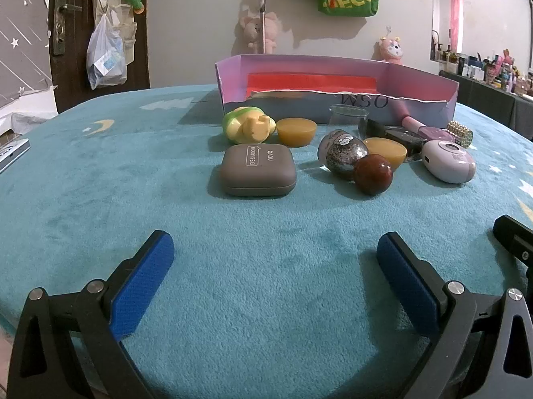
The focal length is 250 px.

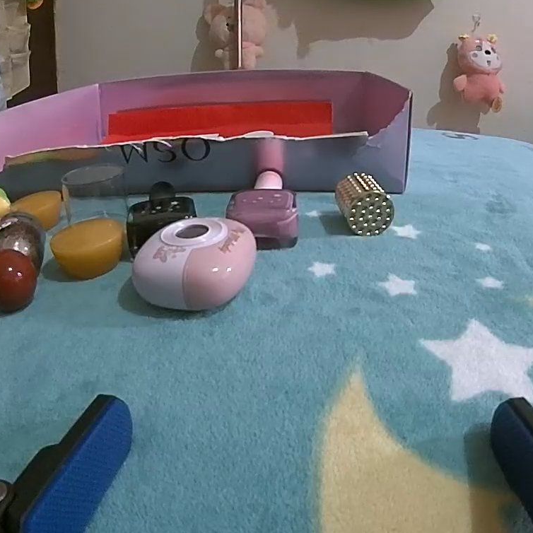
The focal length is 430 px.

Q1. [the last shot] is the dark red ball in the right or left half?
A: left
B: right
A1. A

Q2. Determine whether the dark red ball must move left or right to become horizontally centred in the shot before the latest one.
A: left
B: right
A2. A

